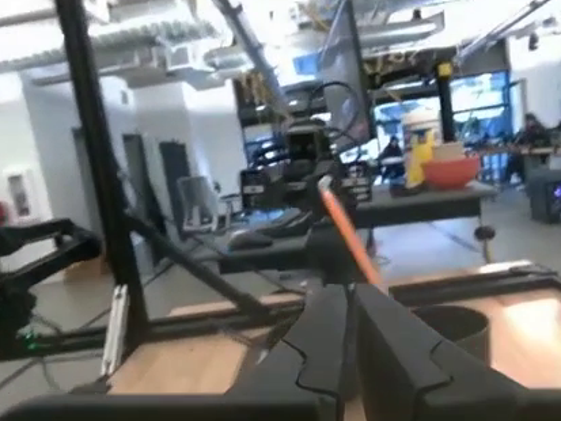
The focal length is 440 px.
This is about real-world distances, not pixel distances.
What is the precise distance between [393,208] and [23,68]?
4930mm

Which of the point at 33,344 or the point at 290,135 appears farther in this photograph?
the point at 33,344

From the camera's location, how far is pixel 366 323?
0.280ft

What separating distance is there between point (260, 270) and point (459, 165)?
1.820 ft

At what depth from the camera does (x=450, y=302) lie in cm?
73.1

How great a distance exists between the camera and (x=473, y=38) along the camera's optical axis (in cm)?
486.7

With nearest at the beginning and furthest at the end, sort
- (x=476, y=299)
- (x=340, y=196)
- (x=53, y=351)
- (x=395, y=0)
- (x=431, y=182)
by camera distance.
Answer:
(x=340, y=196), (x=476, y=299), (x=53, y=351), (x=431, y=182), (x=395, y=0)

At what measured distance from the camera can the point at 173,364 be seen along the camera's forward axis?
67.0 centimetres

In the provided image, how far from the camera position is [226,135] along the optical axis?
5092mm

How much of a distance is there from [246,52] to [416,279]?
4473 mm

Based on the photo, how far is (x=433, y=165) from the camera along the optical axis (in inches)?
43.35

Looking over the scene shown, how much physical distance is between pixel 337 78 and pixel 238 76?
3.953 meters

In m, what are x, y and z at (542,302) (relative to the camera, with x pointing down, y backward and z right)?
(0.144, -0.661, 0.413)

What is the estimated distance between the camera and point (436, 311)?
0.379 metres

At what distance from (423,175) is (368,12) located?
4202 millimetres

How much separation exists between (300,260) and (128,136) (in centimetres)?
451.4

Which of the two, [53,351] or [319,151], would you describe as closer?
[319,151]

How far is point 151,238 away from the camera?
76.6cm

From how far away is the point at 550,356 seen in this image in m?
0.502

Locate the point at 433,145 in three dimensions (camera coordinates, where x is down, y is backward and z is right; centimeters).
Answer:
(-17.0, -114.8, 40.8)

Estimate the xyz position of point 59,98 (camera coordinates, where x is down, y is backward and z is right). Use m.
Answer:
(-1.246, -5.106, -2.458)

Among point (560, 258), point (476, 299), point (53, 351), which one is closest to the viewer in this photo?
point (476, 299)
